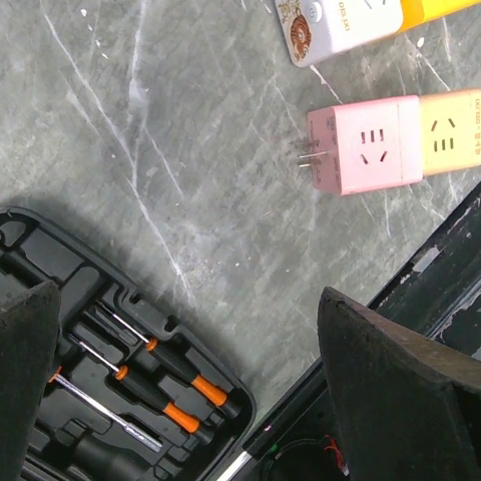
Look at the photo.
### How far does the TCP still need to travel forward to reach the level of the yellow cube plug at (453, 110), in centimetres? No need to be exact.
18 centimetres

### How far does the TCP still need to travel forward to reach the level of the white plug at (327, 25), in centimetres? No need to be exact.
19 centimetres

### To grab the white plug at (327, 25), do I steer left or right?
Right

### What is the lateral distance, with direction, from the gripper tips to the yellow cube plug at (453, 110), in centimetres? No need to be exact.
18 centimetres to the right

